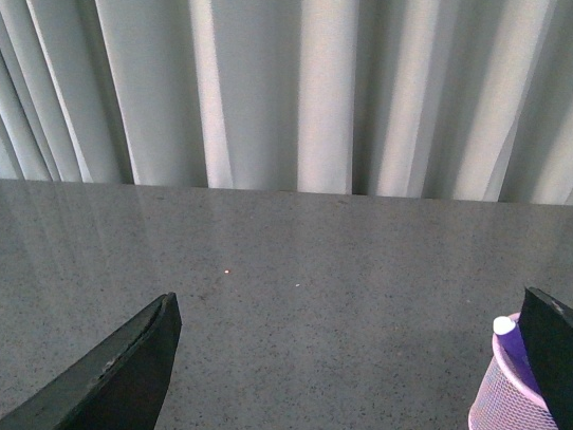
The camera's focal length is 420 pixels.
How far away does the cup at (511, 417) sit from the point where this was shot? The cup at (511, 417) sits about 27.3cm away.
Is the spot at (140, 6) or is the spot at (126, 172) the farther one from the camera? The spot at (126, 172), I'd say.
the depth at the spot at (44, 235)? Estimated at 58.6cm.
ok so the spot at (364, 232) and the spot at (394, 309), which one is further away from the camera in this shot The spot at (364, 232) is the farther one.
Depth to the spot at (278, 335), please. Maybe 42.4cm.
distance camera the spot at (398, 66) The camera is 57.2cm from the spot at (398, 66).
